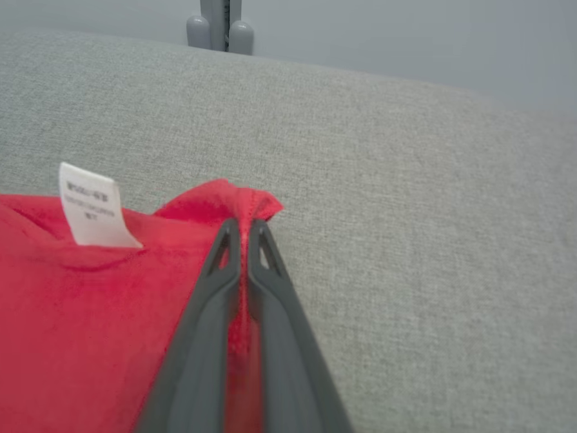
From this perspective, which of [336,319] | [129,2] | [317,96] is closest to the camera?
[336,319]

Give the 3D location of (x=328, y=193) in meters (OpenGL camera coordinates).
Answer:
(0.021, 0.013, -0.173)

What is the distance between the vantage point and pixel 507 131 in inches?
9.20

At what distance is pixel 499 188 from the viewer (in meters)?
0.198

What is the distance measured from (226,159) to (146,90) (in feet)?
0.275

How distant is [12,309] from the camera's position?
0.360 ft

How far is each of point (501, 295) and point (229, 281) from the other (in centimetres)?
14.4

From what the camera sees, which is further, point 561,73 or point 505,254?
point 561,73

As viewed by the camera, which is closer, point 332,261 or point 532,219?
point 332,261

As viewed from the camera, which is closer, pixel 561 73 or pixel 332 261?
pixel 332 261

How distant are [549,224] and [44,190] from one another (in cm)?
27.3

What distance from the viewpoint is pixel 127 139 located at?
17.0cm

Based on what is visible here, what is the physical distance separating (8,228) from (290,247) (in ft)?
0.433

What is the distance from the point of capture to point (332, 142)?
19.6cm

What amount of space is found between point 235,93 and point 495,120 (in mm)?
187

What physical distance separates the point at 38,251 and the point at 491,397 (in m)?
0.200

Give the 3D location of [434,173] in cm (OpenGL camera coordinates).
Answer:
(8.5, 2.5, -19.5)

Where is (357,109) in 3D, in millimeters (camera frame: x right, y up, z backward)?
(47, 74, -221)

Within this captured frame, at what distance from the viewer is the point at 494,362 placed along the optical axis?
0.143m

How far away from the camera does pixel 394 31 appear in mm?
463

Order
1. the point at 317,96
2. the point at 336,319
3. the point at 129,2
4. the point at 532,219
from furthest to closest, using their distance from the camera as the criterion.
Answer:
1. the point at 129,2
2. the point at 317,96
3. the point at 532,219
4. the point at 336,319

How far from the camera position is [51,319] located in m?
0.109

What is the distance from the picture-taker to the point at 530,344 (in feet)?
0.494
